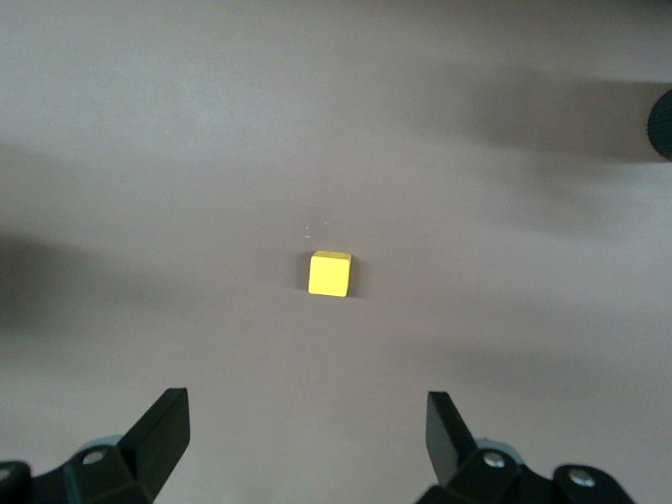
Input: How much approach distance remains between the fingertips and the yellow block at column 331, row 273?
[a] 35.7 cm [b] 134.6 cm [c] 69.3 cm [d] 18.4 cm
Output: a
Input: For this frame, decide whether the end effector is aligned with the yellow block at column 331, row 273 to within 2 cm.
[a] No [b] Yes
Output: b
